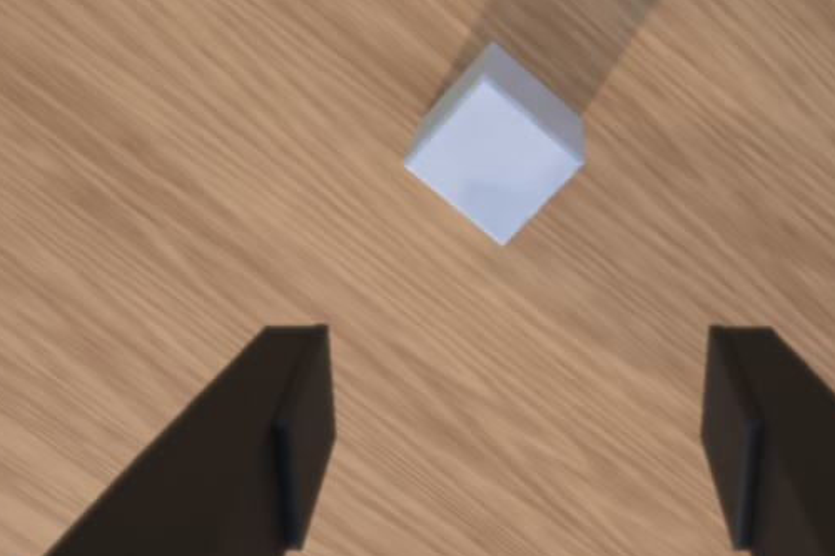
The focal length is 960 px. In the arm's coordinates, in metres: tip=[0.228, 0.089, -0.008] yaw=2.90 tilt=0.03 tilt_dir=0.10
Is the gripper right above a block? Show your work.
Block: at (496, 144)
Where the gripper would land: (532, 154)
Error right in the picture ≈ -0.008 m
Error up in the picture ≈ 0.002 m
Picture right, in the arm's axes = (cos(yaw), sin(yaw)) = (cos(2.90), sin(2.90)) = (-0.971, 0.239)
Picture up, in the arm's axes = (-sin(yaw), cos(yaw)) = (-0.239, -0.971)
Move = error right · picture right + error up · picture up = -0.008 · (-0.971, 0.239) + 0.002 · (-0.239, -0.971) = (0.007, -0.004) m
New position = tip + move = (0.228, 0.089) + (0.007, -0.004) = (0.235, 0.085) m
Distance to move = √(0.007² + (-0.004)²) = 0.008 m
Lined up (within 0.02 m)? 0.008 < 0.02, so yes
